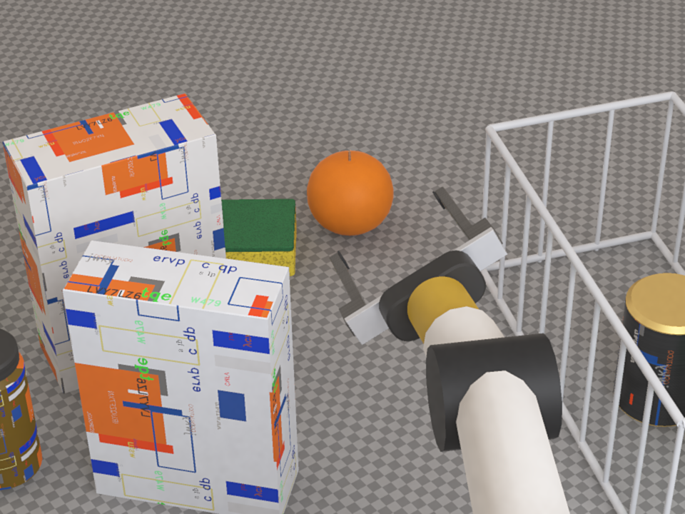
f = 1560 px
Prompt: quick q: the box at pixel (185, 378) under 3 metres from the cam?
Response: yes

Prompt: i need the depth for point (6, 346)
Response: 1.18 metres

Prompt: How far from point (673, 375) is the box at pixel (185, 378)?
Response: 0.39 metres

Prompt: For this photo, is point (564, 355) or point (649, 110) closer to the camera?
Response: point (564, 355)

Prompt: Point (673, 375) and point (352, 38): which of them is farther from the lens?
Response: point (352, 38)

Prompt: What's the straight distance from point (394, 433) over to point (564, 355)?
Response: 0.15 metres

Prompt: Report the point-to-point distance between point (649, 110) and point (6, 346).
Response: 0.78 metres

